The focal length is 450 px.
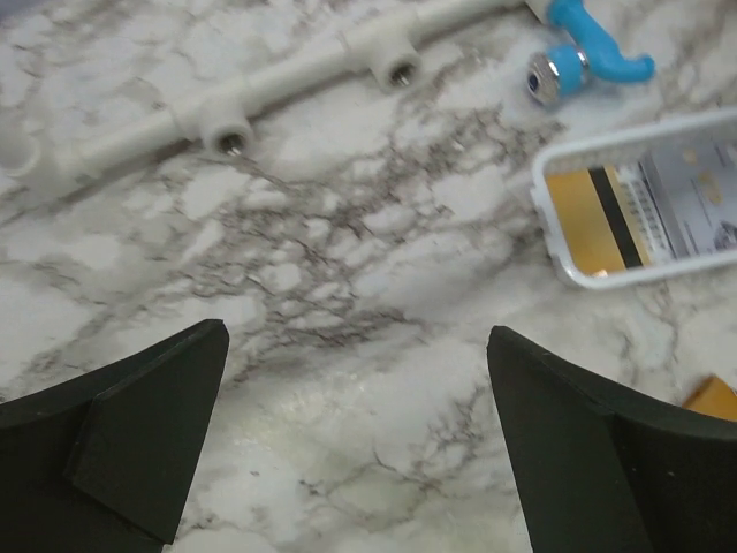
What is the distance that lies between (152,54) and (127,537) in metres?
0.428

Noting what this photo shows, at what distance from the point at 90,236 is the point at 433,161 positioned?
0.282 meters

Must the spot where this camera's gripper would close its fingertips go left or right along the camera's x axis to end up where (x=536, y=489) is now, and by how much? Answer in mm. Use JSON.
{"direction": "right", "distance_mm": 45}

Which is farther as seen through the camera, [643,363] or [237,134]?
[237,134]

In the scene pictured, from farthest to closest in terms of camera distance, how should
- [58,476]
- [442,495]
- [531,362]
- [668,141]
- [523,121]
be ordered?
[523,121]
[668,141]
[442,495]
[531,362]
[58,476]

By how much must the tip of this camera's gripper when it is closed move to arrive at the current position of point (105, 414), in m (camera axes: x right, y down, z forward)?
(-0.043, 0.006, -0.066)

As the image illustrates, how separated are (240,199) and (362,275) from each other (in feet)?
0.386

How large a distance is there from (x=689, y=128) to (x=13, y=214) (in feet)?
1.730

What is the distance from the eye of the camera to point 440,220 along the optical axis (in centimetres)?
34.9

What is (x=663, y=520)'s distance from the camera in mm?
61

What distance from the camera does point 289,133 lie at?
37.5cm

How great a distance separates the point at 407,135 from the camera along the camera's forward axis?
1.212 feet

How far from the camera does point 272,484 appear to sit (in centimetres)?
30.5

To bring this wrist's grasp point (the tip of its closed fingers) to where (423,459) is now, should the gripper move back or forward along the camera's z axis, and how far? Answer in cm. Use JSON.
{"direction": "forward", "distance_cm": 15.6}

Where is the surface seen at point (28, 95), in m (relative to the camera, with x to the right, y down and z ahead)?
(-0.305, -0.166, 0.396)

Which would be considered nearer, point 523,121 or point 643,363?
point 643,363

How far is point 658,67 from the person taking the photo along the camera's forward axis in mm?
376

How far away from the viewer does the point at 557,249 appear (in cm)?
29.7

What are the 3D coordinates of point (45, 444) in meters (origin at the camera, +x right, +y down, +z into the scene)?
(-0.050, 0.025, 0.069)

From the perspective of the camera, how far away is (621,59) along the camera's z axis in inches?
13.39

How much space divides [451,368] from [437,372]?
11mm

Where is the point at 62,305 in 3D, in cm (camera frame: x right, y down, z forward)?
(-23.8, 1.8, 34.4)

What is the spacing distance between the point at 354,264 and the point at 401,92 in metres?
0.156

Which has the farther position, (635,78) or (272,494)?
(635,78)

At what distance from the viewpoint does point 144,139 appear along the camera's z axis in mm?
347

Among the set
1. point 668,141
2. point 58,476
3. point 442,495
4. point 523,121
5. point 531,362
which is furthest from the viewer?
point 523,121

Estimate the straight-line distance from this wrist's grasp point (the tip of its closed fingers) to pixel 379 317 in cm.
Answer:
18.3
